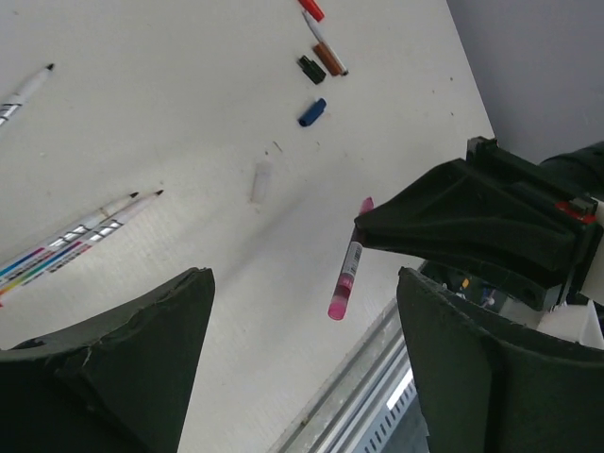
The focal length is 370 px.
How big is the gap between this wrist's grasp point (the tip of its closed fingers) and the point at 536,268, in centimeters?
14.4

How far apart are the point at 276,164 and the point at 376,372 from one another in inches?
10.57

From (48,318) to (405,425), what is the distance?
414mm

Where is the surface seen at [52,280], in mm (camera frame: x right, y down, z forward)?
(-169, 34, 248)

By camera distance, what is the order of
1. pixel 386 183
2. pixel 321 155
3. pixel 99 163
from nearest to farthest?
pixel 99 163 → pixel 321 155 → pixel 386 183

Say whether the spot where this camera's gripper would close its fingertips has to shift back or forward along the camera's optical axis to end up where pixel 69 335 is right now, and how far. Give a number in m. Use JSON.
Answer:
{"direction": "back", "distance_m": 0.071}

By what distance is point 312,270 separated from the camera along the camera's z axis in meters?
0.390

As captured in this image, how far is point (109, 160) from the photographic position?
27.8 cm

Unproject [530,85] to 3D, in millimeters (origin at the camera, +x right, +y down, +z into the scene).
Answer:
(411, -261, 658)

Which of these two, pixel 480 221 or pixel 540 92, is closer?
pixel 480 221

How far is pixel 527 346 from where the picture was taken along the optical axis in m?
0.072

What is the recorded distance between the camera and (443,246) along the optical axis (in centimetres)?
23.6

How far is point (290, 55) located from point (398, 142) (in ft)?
0.635

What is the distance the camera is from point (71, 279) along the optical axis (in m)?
0.255

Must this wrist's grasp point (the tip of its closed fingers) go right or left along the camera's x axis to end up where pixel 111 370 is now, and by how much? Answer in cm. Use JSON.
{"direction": "left", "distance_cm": 3.9}

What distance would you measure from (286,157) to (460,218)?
0.207 metres

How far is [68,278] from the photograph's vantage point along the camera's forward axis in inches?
9.99

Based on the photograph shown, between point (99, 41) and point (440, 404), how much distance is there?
1.072 ft

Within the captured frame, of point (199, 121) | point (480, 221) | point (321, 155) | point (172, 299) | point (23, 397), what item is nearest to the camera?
point (23, 397)

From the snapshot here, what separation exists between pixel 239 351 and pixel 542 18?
0.696 metres

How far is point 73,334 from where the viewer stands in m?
0.079

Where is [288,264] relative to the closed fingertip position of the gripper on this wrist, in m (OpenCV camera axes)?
(-0.014, 0.016, 0.222)

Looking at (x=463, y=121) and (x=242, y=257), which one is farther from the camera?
(x=463, y=121)

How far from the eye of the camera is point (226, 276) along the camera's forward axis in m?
0.328

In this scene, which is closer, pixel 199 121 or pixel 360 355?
pixel 199 121

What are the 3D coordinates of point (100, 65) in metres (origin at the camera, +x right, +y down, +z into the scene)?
(-0.154, -0.126, 0.279)

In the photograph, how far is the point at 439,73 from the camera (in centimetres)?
59.5
